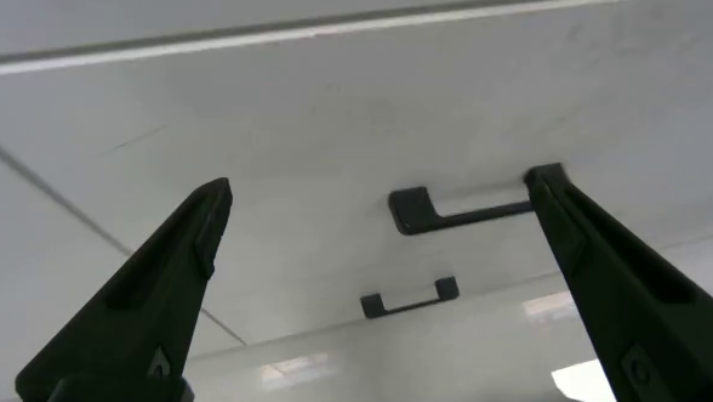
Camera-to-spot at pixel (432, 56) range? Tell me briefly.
Depth: 14.6 centimetres.
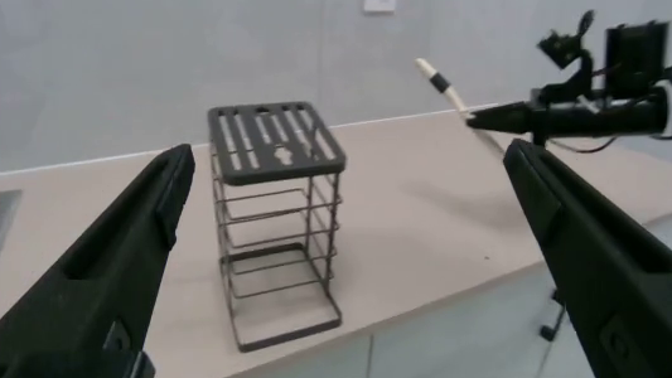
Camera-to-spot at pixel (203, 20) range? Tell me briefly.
Depth: 79.9 centimetres.
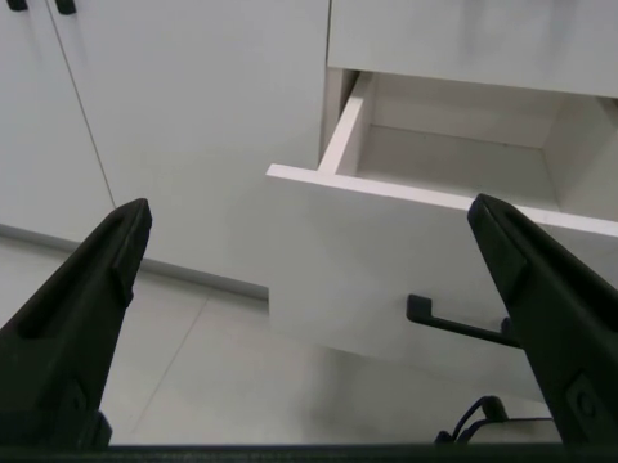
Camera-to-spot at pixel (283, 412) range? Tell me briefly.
Depth: 72.4 centimetres.
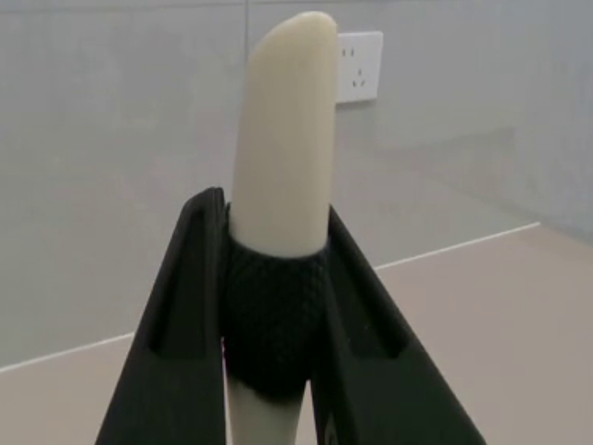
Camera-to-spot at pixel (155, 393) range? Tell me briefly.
Depth: 6.8 centimetres.
